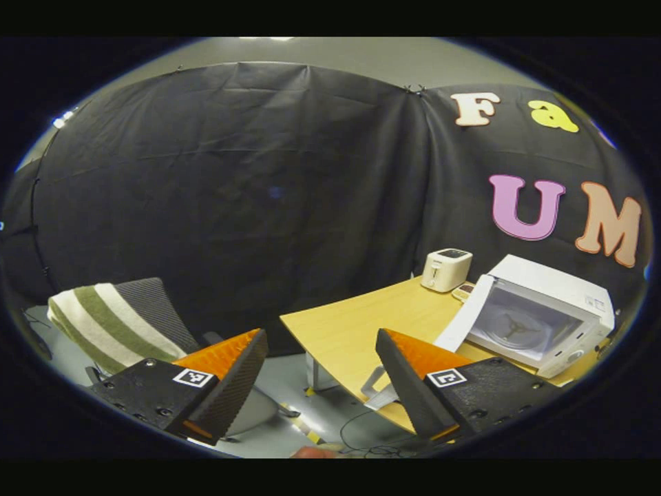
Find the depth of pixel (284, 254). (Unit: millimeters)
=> Somewhere near 753 millimeters.
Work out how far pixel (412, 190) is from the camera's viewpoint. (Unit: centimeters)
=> Estimated at 87.5 centimeters.
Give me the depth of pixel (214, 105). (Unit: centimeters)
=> Maybe 49.8 centimeters.
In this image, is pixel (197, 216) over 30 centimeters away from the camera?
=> Yes
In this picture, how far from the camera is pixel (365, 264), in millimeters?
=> It's about 912 millimeters away.
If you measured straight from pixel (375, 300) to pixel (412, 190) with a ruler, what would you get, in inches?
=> 22.1 inches or so.
